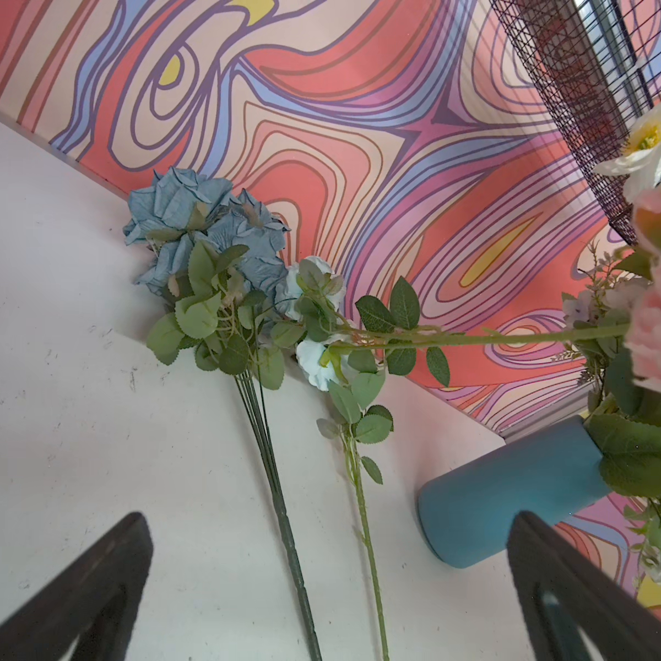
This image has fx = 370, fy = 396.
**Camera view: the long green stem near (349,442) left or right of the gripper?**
right

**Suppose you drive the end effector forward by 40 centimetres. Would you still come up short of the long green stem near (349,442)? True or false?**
false

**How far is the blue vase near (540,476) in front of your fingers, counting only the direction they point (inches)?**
8.4

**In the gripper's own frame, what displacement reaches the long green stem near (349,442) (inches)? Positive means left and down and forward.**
(-1.1, 8.7, 10.5)

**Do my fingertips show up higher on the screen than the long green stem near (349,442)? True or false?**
false

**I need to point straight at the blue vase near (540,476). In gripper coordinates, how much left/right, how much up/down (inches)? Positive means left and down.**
(-8.8, 8.5)

